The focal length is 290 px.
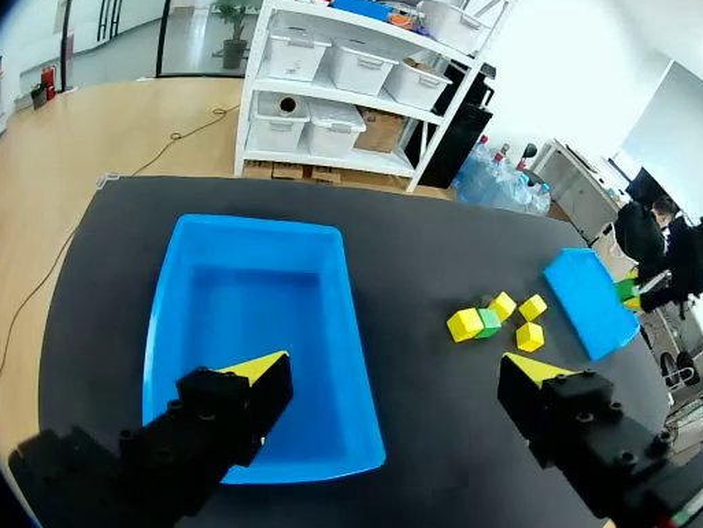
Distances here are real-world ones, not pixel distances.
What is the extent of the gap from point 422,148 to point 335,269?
1.527 metres

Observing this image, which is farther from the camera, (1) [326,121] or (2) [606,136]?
(2) [606,136]

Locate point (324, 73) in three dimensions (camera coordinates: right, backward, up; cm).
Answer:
(-18.6, -132.4, 102.6)

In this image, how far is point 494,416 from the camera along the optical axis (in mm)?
279

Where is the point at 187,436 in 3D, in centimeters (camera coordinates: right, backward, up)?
(-4.3, -5.4, -4.3)

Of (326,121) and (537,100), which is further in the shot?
(537,100)

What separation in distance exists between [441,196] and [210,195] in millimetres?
1795

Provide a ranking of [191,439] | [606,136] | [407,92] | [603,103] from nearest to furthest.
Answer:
[191,439]
[407,92]
[603,103]
[606,136]

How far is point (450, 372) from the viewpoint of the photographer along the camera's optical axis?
306 millimetres

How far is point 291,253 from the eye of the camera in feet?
1.024

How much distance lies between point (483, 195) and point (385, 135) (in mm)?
754

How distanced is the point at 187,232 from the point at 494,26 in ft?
5.442

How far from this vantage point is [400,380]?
286 millimetres

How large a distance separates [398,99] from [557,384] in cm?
153.8

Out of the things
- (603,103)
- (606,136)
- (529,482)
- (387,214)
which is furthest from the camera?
(606,136)

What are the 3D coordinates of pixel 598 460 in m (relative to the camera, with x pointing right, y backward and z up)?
(0.050, -0.033, -0.044)

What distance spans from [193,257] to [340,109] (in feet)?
4.736

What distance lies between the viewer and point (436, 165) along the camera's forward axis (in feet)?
5.850

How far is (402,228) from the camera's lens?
0.445 meters

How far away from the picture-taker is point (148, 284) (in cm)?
26.6

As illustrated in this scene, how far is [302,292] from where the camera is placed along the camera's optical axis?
1.060ft

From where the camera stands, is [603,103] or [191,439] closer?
[191,439]

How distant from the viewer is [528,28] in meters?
1.280
